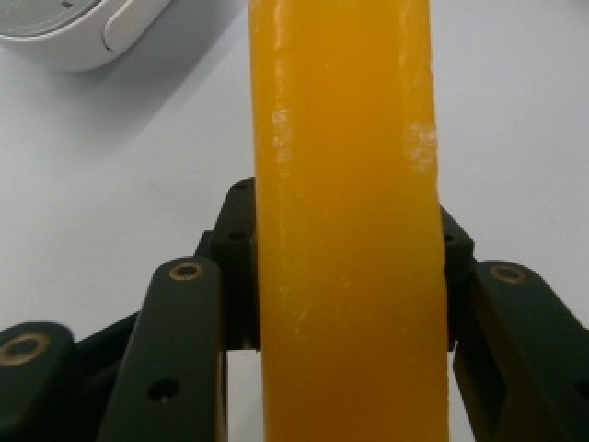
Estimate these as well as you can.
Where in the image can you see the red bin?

The camera can't see the red bin from here.

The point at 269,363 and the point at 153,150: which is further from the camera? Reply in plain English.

The point at 153,150, it's more distant.

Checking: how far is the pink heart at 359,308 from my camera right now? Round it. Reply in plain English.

I can't answer that: there isn't a pink heart in the photo.

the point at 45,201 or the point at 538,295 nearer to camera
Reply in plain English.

The closer one is the point at 538,295.

